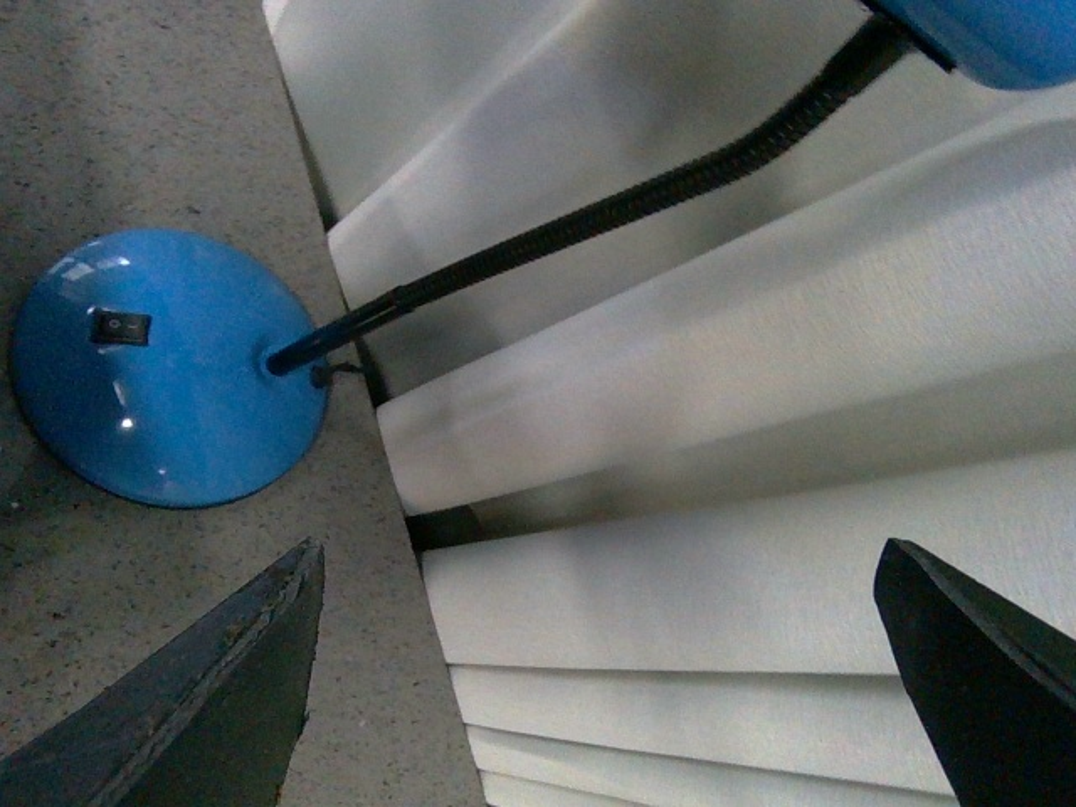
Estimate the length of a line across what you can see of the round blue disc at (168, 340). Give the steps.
True size ≈ 13.9 cm
Endpoints: (168, 231), (168, 505)
Apparent size = 505 - 231 = 274 px
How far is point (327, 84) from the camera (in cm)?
43.9
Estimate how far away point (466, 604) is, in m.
0.38
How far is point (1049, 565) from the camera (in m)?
0.18
